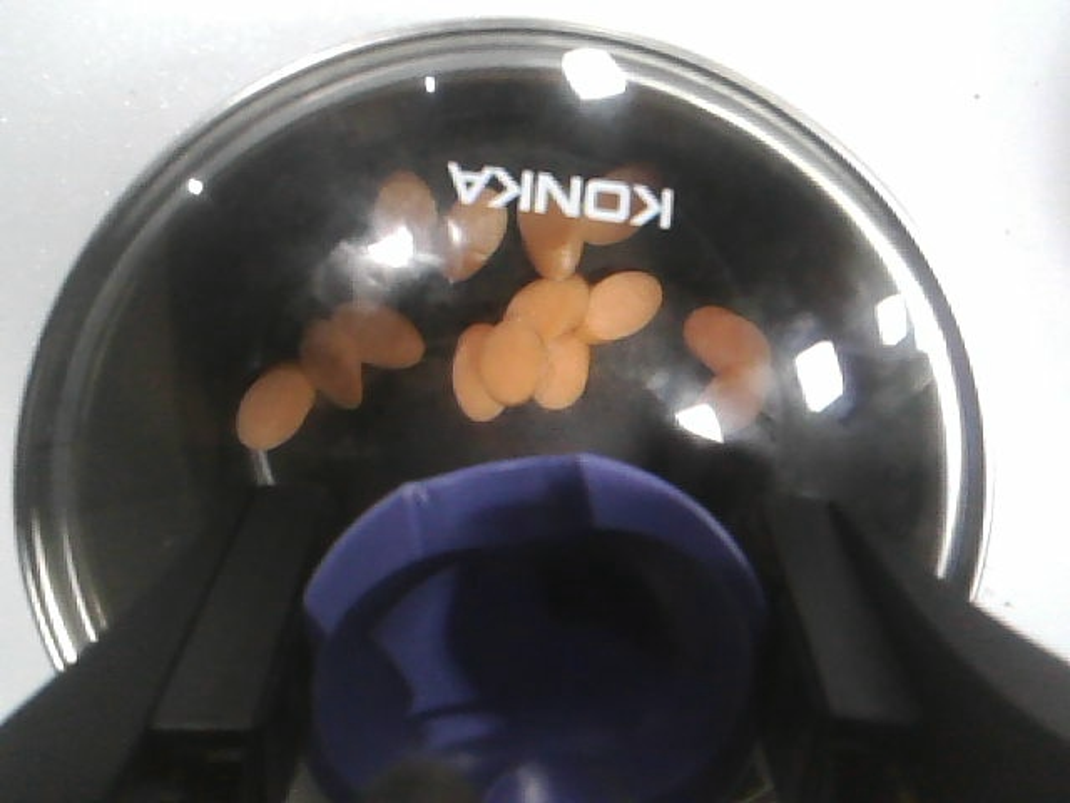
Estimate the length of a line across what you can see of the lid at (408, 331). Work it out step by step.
Real span ≈ 18.4 cm
Edges: (35, 362), (936, 288)
Apparent span = √((936 - 35)² + (362 - 288)²) = 904 px
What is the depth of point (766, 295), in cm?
21.7
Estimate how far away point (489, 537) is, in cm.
9.2
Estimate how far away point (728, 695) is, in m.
0.093
